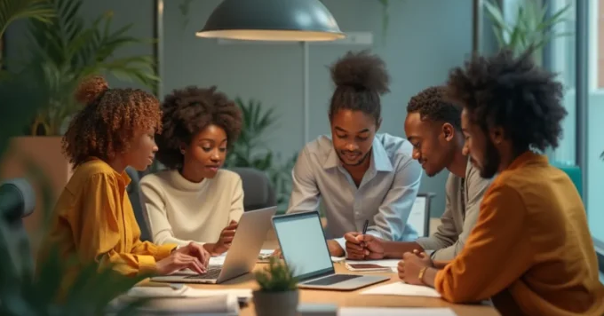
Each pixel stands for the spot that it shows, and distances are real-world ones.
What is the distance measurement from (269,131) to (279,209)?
67 centimetres

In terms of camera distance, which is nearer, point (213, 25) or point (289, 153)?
point (213, 25)

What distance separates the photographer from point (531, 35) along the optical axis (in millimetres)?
6510

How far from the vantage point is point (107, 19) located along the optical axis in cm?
600

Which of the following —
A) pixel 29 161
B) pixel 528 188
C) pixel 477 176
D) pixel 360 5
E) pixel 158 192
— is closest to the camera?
pixel 29 161

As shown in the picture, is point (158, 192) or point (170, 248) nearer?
point (170, 248)

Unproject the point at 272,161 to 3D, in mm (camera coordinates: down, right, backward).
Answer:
(31, -234, -7177)

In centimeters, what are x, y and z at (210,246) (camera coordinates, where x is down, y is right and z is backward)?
(30, -31, -308)

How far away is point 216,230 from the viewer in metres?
3.48

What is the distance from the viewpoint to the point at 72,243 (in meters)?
2.34

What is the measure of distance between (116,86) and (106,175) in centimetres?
478

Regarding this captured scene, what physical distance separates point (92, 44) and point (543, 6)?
11.0ft

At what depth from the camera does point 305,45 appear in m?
7.20

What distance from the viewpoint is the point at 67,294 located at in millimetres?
616

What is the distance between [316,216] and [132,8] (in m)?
4.76

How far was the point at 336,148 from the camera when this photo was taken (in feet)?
11.6

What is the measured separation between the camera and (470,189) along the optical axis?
277cm

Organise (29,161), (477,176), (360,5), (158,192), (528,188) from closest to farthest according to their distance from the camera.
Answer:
(29,161)
(528,188)
(477,176)
(158,192)
(360,5)

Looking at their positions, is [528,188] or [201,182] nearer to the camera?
[528,188]

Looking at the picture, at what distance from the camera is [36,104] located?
1.73 ft

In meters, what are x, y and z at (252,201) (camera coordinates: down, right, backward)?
(0.19, -0.21, -3.94)

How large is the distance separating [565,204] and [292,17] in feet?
4.29

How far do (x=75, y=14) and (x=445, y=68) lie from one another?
2924mm
